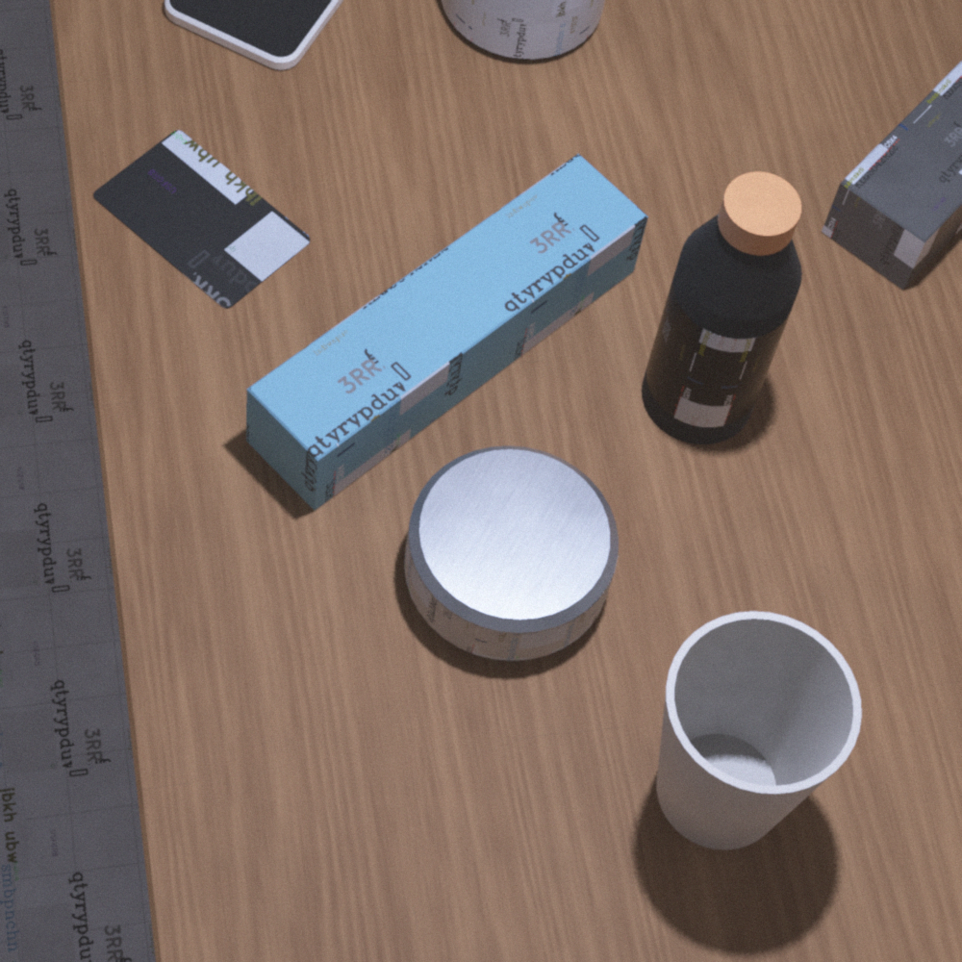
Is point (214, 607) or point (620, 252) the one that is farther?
point (620, 252)

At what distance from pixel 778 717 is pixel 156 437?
11.22 inches

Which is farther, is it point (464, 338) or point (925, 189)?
point (925, 189)

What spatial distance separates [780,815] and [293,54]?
1.412 feet

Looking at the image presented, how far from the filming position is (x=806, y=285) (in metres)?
1.020

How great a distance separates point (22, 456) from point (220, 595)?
0.931 m

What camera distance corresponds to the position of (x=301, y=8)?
41.76 inches

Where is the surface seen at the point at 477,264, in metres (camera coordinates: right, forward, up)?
(-0.001, 0.956, 0.092)

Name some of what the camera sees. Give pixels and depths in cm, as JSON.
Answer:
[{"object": "cup", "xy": [751, 726], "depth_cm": 89.5}, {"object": "box", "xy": [443, 331], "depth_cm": 93.8}]

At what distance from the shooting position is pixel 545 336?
3.254ft

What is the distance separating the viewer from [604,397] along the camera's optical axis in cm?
98.1

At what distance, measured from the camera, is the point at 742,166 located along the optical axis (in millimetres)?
1050

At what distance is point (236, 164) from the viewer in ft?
3.358

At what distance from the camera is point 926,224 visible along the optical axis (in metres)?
0.995

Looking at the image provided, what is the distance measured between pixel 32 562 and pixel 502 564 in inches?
36.98

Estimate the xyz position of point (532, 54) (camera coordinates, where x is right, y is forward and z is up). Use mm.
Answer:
(24, 1059, 200)

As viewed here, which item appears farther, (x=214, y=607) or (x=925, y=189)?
(x=925, y=189)

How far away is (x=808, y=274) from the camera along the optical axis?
1.023 metres
